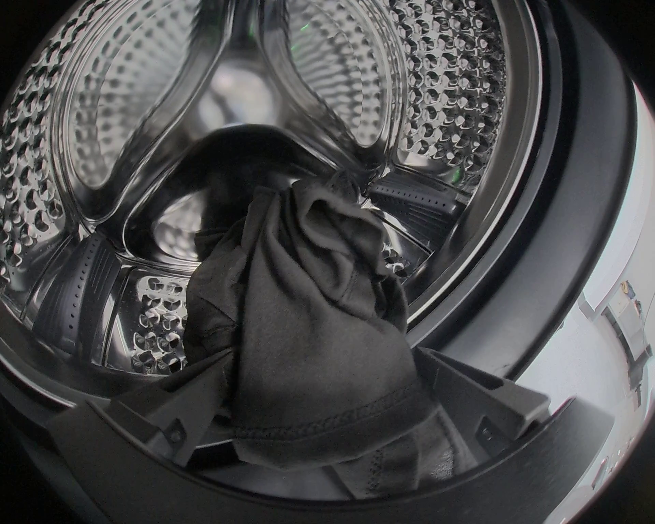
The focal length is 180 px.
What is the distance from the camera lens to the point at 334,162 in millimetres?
239

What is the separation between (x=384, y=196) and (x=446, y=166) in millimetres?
104

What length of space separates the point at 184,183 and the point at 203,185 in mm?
22

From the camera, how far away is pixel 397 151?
26.3 cm

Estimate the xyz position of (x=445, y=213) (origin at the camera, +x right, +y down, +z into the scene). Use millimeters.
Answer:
(137, -56, 178)

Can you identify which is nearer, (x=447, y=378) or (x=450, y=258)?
(x=447, y=378)

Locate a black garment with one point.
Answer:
(306, 321)

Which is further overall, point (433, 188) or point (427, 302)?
point (433, 188)

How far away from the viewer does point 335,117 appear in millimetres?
199

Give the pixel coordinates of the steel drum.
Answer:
(121,136)

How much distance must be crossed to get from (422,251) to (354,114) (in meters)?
0.224

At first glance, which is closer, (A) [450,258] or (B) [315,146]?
(A) [450,258]

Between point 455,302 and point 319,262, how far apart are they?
0.094m

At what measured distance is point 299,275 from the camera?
0.293 ft

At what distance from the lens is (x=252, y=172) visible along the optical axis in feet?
0.624

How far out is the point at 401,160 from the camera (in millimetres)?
264

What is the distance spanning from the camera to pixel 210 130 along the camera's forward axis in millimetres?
133

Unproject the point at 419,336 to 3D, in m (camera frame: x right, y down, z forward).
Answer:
(0.059, 0.048, 0.100)

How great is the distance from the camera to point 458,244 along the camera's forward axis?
0.122 metres
